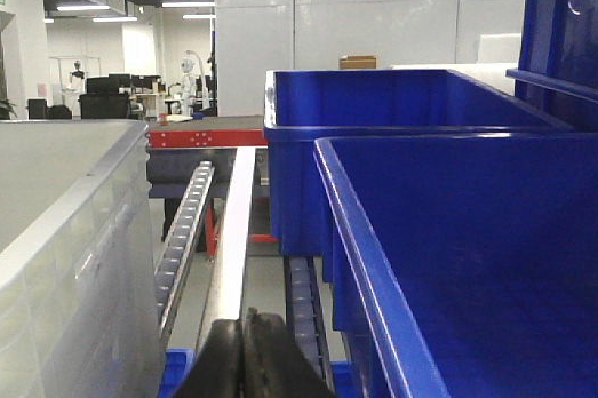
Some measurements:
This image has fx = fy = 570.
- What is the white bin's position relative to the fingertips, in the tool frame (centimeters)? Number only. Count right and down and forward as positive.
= [-8.7, +6.4, +8.8]
